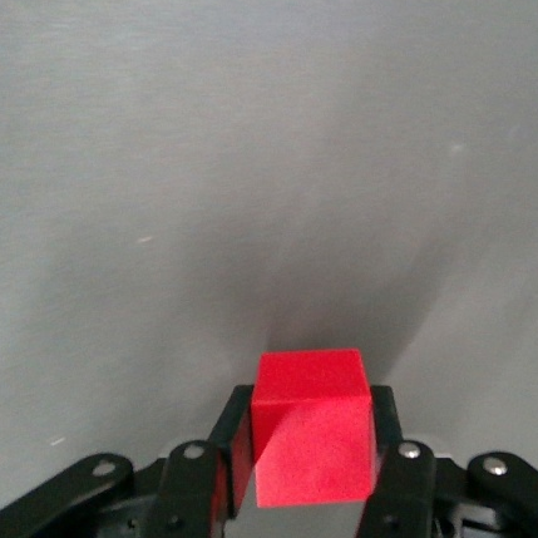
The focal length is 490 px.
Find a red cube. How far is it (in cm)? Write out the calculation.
Location: (312, 403)
Opposite edges: (308, 351), (317, 503)
Size in the image = sqrt((317 - 308)^2 + (503 - 351)^2) = 152 px
Physical size: about 4.6 cm
Distance = focal length * physical size / size in the image = 490 * 4.6 / 152 = 14.8 cm
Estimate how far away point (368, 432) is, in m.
0.142
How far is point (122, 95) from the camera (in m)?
0.140
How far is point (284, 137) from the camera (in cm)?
15.6
